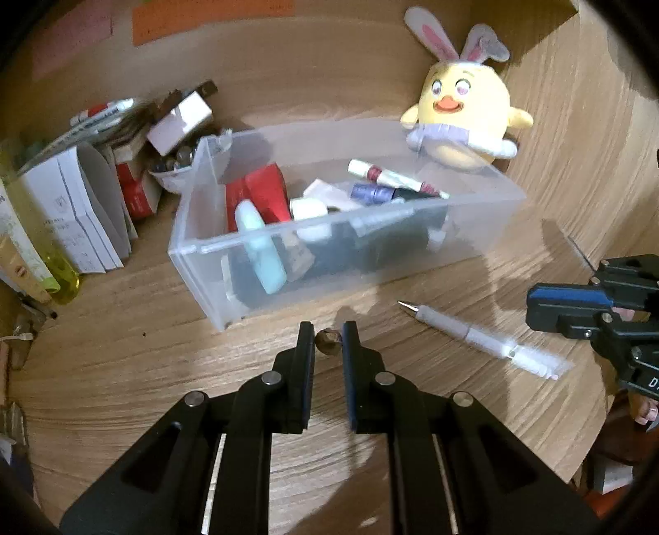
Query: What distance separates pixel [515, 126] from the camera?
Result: approximately 0.240 m
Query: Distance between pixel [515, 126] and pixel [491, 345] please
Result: approximately 0.305 m
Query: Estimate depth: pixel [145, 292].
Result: approximately 0.175 m
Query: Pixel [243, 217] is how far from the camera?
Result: approximately 0.171 m
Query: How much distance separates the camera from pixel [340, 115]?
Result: approximately 0.339 m
